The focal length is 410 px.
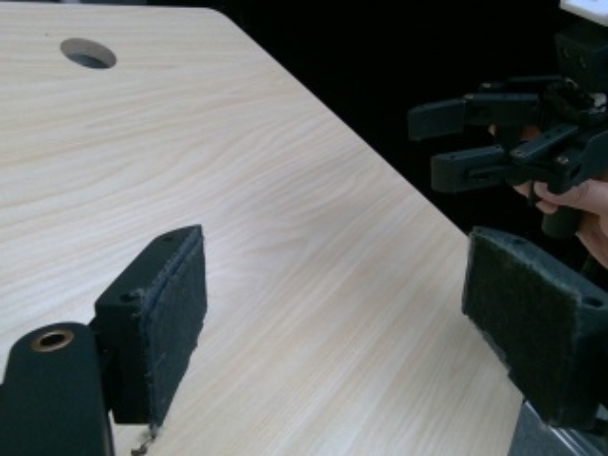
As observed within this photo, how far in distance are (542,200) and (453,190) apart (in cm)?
8.8

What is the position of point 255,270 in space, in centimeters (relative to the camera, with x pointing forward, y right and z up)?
(32.3, -3.8, -3.3)

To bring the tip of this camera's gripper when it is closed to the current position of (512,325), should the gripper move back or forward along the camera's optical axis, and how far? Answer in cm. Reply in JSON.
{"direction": "back", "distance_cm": 3.0}

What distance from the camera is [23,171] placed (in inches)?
11.22

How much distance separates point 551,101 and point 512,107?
25 mm

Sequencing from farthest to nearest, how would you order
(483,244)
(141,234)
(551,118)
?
(141,234) → (551,118) → (483,244)

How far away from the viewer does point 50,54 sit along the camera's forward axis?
373mm

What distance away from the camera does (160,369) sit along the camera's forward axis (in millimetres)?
73

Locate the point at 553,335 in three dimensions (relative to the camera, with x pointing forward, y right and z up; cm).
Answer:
(7.3, 4.4, -1.9)

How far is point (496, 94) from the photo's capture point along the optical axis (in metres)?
0.297

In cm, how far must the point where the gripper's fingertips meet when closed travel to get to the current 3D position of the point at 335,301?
23.4

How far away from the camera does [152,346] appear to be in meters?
0.069

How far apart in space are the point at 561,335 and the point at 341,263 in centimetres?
30.2

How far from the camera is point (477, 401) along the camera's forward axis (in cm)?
34.2

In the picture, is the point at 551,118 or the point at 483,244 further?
the point at 551,118

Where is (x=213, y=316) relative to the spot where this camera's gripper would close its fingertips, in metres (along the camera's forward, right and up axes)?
(0.169, -0.071, -0.053)

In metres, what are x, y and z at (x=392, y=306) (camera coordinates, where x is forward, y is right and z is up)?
(0.367, 0.078, -0.070)

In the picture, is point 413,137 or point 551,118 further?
point 413,137

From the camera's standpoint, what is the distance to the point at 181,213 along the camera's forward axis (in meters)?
0.325

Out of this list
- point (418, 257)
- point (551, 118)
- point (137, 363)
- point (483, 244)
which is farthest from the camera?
point (418, 257)

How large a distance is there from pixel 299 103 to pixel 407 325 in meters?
0.305

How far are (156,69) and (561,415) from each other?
0.458 metres

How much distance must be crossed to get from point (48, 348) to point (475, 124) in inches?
11.95

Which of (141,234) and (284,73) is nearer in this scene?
(141,234)

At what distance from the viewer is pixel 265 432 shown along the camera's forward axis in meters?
0.248

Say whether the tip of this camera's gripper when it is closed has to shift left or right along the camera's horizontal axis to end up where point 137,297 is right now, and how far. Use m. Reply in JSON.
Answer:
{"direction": "left", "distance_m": 0.036}

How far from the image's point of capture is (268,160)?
419mm
